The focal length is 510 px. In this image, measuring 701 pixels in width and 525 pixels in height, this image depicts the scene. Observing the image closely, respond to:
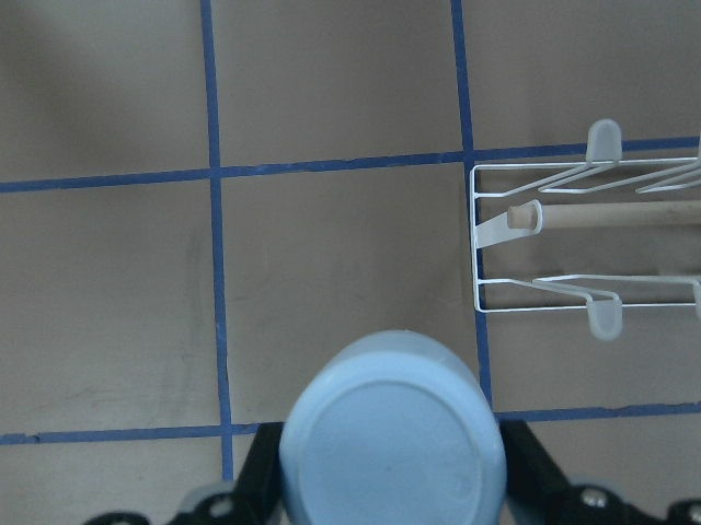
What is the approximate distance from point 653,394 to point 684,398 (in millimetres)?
28

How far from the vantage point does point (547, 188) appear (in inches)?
18.33

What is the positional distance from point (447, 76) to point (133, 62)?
0.986 feet

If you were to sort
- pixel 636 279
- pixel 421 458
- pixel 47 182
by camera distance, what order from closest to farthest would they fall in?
pixel 421 458 → pixel 636 279 → pixel 47 182

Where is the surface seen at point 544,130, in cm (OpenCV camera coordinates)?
(17.7, -12.2, 47.0)

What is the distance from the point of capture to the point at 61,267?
48.5cm

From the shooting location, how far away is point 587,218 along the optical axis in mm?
291

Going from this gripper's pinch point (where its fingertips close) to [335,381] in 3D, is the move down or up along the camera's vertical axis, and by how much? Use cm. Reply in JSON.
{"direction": "up", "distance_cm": 2.6}

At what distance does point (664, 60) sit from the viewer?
468 millimetres

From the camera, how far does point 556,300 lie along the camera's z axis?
464 millimetres

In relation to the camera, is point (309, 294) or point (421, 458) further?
point (309, 294)

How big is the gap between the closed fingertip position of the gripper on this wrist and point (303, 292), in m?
0.321

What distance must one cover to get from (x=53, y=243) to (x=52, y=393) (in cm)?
14.2

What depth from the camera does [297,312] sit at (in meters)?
0.474

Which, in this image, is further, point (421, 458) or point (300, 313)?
point (300, 313)

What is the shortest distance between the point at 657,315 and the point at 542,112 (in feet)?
0.698

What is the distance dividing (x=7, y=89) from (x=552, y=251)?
545 millimetres

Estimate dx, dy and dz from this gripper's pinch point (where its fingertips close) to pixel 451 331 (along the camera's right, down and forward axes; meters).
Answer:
(0.079, 0.006, 0.307)

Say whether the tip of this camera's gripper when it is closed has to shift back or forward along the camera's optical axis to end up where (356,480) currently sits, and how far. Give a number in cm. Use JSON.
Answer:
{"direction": "back", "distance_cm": 2.8}

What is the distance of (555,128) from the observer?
47.0 centimetres

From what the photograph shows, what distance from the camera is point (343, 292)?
1.551 feet

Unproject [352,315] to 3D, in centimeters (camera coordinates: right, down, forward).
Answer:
(-0.1, 4.9, 47.2)

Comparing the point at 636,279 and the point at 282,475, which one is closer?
the point at 282,475

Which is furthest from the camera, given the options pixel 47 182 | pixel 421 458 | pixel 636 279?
pixel 47 182

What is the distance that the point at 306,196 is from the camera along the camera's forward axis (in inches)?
18.81

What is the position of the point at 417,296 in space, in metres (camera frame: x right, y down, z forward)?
(0.060, 0.032, 0.470)

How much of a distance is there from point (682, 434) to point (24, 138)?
674 millimetres
